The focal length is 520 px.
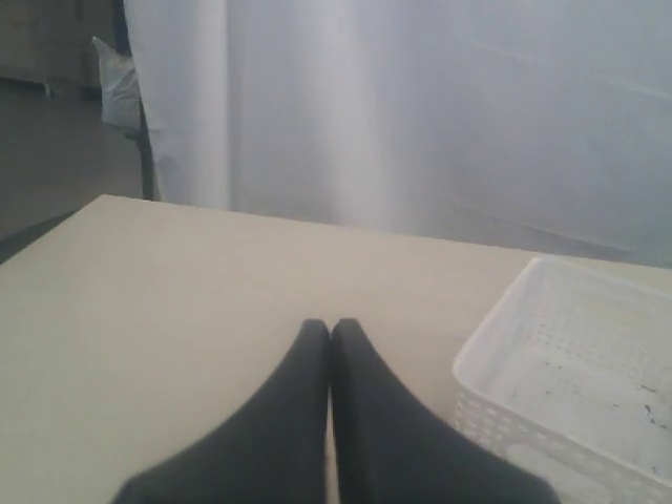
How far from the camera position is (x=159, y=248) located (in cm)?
58.0

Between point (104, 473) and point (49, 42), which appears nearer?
point (104, 473)

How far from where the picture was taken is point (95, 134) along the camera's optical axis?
2289 mm

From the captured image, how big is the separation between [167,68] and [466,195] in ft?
1.861

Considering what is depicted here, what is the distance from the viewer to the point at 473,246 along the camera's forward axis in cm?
68.5

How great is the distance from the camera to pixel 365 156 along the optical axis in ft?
3.028

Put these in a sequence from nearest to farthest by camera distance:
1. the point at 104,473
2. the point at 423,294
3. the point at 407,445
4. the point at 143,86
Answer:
the point at 407,445
the point at 104,473
the point at 423,294
the point at 143,86

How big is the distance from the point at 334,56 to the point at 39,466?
68.7 centimetres

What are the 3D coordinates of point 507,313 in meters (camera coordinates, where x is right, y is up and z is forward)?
(0.140, -0.068, 0.422)

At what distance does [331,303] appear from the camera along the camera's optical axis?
0.524 metres

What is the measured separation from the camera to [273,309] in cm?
50.3

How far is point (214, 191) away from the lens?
0.879 m

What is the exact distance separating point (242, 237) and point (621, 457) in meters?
0.434

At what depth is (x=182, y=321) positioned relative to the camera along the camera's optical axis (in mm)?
469

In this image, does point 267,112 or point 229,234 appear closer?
point 229,234

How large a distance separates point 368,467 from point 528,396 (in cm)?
40.1

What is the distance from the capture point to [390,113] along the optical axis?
0.897 metres

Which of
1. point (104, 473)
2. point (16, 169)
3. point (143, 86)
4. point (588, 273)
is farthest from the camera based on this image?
point (16, 169)

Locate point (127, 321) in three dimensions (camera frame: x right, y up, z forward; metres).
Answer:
(-0.183, -0.082, 0.459)

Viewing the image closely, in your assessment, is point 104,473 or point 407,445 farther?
point 104,473

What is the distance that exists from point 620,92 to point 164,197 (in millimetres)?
774

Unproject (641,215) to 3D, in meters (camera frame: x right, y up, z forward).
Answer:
(0.548, 0.024, 0.935)

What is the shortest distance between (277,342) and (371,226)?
0.553 metres
